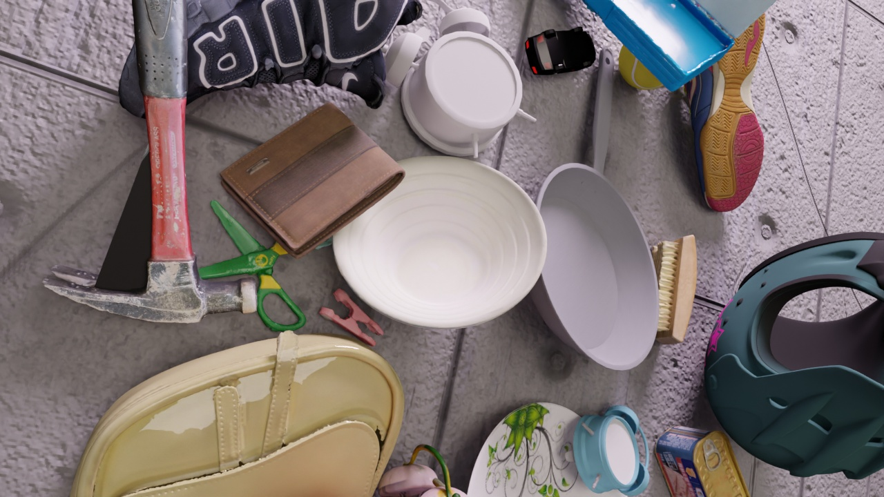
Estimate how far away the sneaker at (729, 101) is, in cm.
73.1
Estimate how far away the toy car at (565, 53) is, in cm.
65.7
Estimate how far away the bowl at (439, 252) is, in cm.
54.1
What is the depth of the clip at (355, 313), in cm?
54.5
